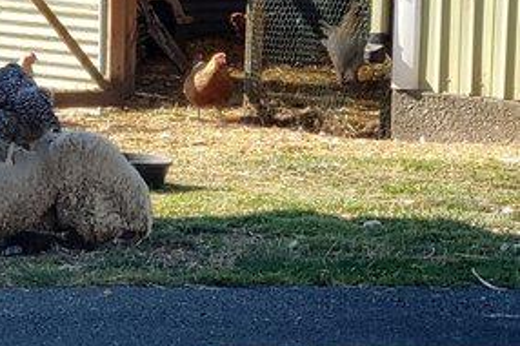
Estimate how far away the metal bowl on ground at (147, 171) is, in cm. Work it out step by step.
Endpoints: (128, 160), (170, 160)
Physical size ≈ 26.9 cm
Size in pixels = 170 − 128 = 42 px
Focal length ≈ 1890 px
Depth = focal length × physical size / size in pixels = 1890 × 26.9 / 42 = 1210.5 cm
